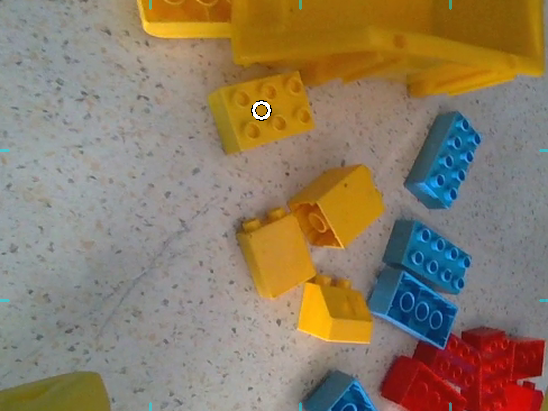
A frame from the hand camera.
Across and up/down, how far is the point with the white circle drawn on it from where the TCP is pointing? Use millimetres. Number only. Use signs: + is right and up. -32, +30
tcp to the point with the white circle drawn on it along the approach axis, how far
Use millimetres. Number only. 158
